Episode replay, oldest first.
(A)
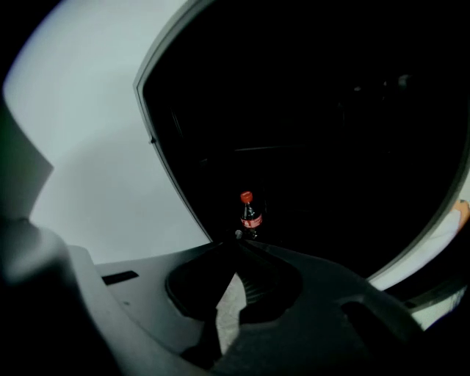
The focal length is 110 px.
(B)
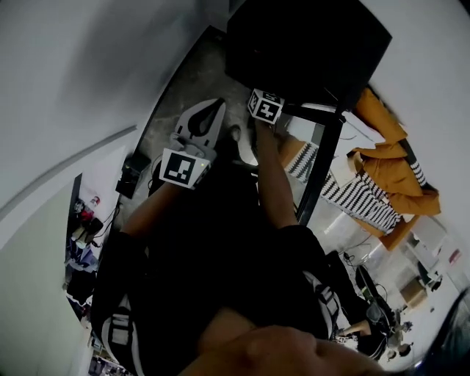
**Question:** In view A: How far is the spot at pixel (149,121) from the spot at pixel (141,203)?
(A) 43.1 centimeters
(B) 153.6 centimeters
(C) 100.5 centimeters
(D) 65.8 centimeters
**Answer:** (A) 43.1 centimeters

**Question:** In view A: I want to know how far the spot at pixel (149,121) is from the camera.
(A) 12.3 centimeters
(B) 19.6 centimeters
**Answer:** (A) 12.3 centimeters

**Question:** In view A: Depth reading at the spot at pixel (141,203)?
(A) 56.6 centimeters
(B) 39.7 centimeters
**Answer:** (B) 39.7 centimeters

